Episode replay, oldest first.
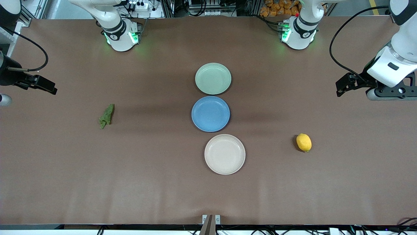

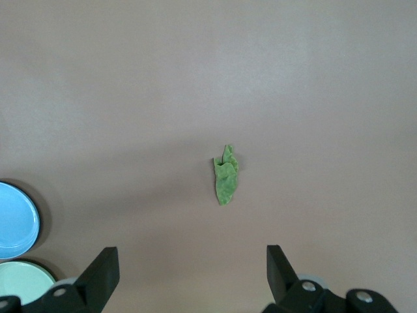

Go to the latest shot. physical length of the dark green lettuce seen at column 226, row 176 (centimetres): 13
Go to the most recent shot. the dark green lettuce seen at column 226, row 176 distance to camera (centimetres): 58
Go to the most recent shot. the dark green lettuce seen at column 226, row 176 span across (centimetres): 5
